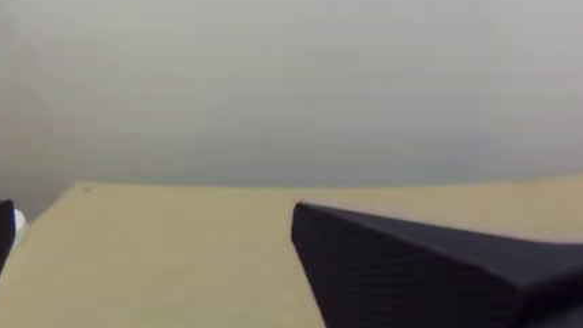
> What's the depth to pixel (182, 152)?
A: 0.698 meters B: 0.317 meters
A
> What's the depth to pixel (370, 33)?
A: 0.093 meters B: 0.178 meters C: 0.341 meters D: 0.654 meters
D
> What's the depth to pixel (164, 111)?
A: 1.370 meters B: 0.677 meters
B
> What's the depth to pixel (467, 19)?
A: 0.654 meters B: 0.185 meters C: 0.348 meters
A
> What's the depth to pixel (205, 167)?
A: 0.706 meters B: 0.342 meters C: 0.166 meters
A
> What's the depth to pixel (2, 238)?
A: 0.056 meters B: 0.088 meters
B
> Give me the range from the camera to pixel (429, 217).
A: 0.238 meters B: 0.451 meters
B
